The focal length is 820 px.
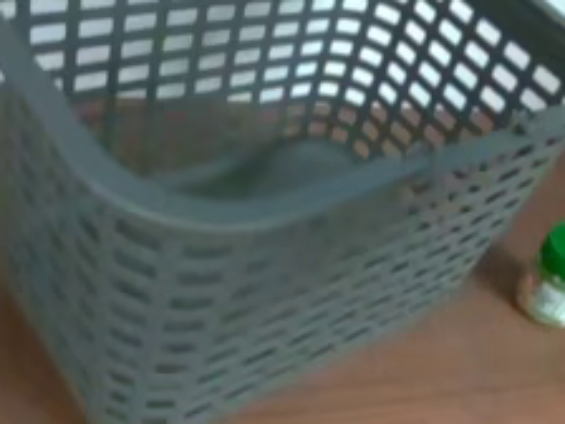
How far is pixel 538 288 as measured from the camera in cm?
76.1

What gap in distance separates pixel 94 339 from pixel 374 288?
0.620ft

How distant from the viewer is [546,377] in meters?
0.727

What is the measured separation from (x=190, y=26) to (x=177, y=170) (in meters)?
0.146

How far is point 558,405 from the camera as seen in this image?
0.708 metres

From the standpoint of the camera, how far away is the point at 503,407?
69.2cm

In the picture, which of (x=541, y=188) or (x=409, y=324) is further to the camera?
(x=541, y=188)

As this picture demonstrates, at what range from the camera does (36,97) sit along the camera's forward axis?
1.312 feet

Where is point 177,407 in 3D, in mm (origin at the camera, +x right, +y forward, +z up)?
(-63, 536, -123)

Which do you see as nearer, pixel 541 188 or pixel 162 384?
pixel 162 384

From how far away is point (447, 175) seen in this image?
1.560 ft

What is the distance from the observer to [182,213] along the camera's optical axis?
0.366 meters

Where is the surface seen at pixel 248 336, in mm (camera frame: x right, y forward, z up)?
(-18, 507, -75)

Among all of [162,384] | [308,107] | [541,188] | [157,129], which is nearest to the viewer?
[162,384]

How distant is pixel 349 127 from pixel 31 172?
1.392 ft

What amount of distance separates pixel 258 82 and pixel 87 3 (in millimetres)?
170

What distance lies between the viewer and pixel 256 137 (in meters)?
0.797

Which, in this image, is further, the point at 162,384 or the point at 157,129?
the point at 157,129

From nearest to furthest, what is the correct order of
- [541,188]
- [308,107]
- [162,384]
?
[162,384]
[308,107]
[541,188]

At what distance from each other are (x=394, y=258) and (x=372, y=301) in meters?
0.059

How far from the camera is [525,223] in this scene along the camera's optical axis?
891 mm

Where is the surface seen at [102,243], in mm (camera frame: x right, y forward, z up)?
(-88, 431, -15)

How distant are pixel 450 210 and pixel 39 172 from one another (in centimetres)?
25.0
